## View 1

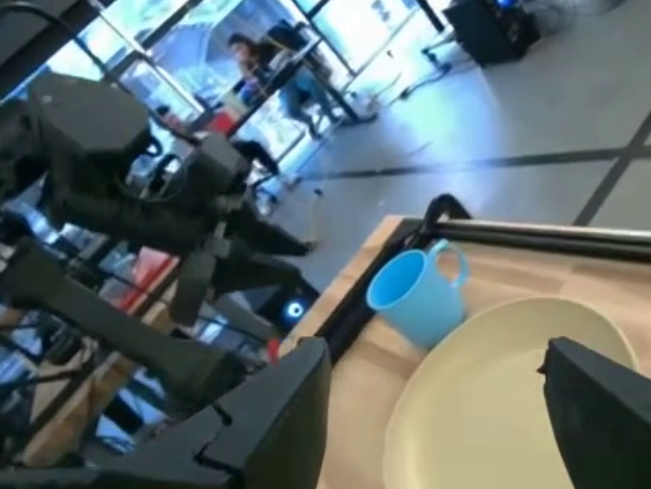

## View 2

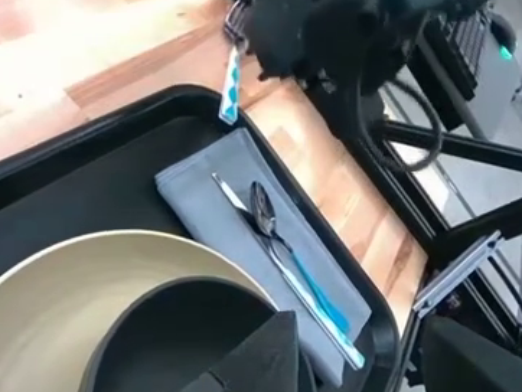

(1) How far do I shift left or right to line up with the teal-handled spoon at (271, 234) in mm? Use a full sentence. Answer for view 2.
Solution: With respect to the gripper tips, the lateral displacement of the teal-handled spoon at (271, 234) is 56mm left.
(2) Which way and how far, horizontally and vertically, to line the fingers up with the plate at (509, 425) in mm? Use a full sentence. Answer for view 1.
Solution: In the wrist camera view, aligning the jaws with the plate at (509, 425) takes a move of 91mm right and 252mm down.
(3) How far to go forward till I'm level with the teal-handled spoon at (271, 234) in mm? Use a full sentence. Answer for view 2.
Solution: The approach-axis offset between the TCP and the teal-handled spoon at (271, 234) is 334mm.
